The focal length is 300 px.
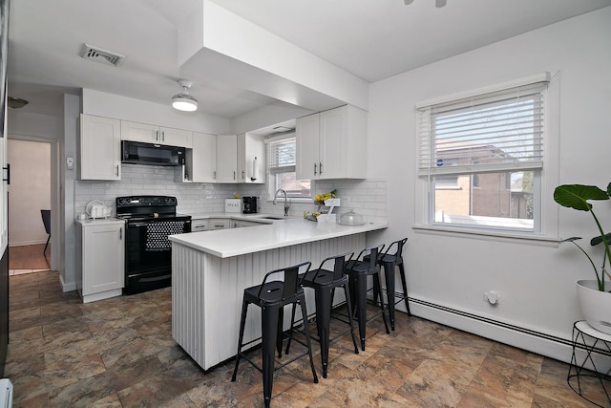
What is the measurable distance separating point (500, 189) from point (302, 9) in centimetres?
213

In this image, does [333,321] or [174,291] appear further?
[333,321]

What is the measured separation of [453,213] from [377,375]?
1.63m

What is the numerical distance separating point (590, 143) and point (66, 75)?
4.70 meters

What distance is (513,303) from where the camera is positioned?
244 centimetres

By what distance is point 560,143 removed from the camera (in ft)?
7.23

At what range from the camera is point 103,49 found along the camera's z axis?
2.56m

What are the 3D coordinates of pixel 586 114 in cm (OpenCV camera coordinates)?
(199, -64, 211)

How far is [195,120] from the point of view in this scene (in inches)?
178

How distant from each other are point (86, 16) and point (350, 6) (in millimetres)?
1876

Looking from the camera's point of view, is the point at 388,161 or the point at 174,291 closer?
the point at 174,291

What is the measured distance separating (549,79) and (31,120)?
6202mm

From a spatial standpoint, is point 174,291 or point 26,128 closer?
point 174,291

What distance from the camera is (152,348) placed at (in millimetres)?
2367

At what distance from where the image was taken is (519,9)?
204 centimetres

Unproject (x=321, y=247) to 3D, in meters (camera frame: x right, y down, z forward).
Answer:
(0.15, 0.42, 2.87)

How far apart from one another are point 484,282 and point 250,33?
2770 millimetres

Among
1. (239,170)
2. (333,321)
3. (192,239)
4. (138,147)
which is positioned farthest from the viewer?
(239,170)

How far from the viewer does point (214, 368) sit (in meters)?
2.08

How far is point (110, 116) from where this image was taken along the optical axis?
3697 mm

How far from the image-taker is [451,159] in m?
2.78

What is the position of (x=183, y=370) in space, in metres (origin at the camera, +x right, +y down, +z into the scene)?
(-0.85, 1.16, 2.08)

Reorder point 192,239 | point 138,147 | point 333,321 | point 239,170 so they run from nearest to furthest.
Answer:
1. point 192,239
2. point 333,321
3. point 138,147
4. point 239,170
